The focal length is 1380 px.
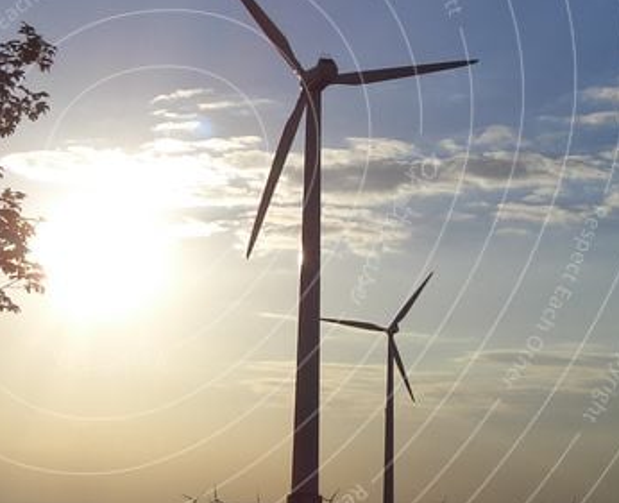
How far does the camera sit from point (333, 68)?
52867 millimetres

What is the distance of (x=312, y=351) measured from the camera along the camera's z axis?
46707 mm

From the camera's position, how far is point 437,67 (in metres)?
51.2

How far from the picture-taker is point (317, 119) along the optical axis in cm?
5072

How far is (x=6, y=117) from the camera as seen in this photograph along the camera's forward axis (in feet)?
81.1

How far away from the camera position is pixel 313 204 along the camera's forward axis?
158 feet

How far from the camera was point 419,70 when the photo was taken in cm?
5127

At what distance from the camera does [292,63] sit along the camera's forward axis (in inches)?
2043

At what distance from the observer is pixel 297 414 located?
4738cm

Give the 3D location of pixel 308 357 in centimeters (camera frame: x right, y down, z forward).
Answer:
(-5, 354, 4660)
